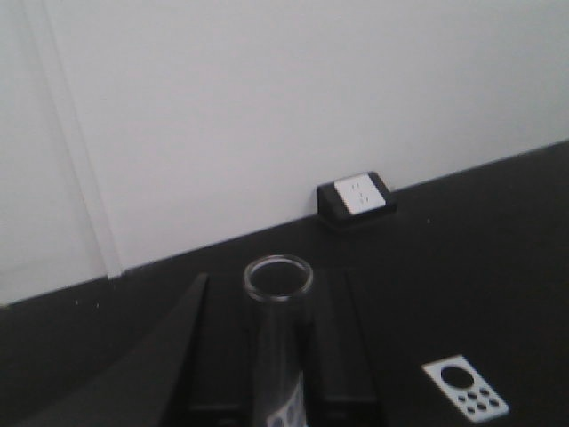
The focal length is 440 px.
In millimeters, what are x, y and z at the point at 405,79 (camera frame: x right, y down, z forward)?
(275, -243, 925)

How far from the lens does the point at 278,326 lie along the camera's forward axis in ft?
0.325

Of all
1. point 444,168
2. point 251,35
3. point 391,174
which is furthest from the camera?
point 444,168

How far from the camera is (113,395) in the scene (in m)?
0.069

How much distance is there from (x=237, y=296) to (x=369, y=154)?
89.0 centimetres

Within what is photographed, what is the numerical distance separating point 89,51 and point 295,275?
2.173 feet

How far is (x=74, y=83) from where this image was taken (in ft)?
2.176

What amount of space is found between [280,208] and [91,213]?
1.205 ft

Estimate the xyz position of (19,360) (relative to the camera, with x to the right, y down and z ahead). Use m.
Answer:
(-0.370, 0.240, 0.636)

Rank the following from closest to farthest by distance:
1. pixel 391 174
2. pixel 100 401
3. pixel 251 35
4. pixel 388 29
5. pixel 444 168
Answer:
pixel 100 401
pixel 251 35
pixel 388 29
pixel 391 174
pixel 444 168

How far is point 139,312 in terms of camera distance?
2.330 feet

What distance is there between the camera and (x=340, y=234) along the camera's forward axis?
87.9cm

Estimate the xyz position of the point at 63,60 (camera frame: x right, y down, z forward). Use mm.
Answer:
(-311, -198, 646)

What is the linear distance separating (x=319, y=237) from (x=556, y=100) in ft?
2.566

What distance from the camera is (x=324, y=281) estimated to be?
0.112 metres

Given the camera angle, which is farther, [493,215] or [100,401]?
[493,215]

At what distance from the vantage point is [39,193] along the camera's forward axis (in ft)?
2.307

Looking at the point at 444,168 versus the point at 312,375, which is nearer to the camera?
the point at 312,375

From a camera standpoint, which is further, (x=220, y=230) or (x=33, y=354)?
(x=220, y=230)

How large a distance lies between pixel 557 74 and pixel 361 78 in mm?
600

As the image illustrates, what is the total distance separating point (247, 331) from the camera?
3.76 inches

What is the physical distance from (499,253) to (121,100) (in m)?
0.699

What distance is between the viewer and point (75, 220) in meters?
0.745
